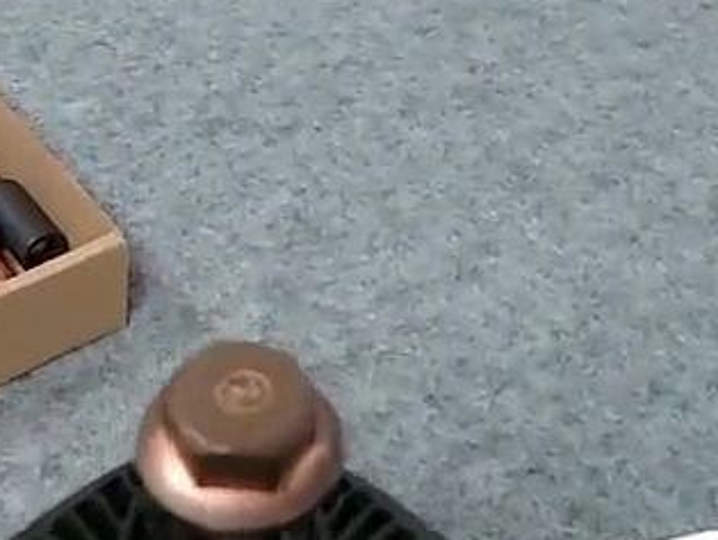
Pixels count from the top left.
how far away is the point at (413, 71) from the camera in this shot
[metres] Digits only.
0.477
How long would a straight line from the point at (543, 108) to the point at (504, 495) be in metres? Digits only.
0.204
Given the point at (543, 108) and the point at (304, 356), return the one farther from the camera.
point at (543, 108)
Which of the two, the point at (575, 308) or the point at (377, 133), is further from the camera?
point at (377, 133)
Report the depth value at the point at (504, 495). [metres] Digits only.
0.314
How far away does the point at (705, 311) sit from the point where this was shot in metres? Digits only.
0.374
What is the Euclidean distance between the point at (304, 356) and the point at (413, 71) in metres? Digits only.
0.178
